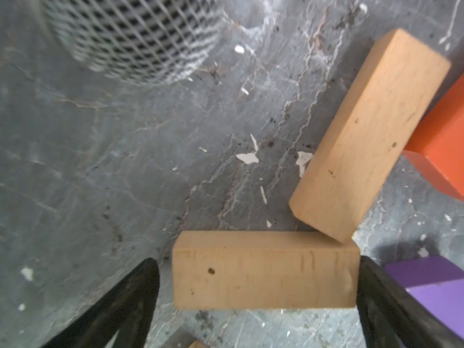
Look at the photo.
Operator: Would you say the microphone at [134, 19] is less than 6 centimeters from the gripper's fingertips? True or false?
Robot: False.
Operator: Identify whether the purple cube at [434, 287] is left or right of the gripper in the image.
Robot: right
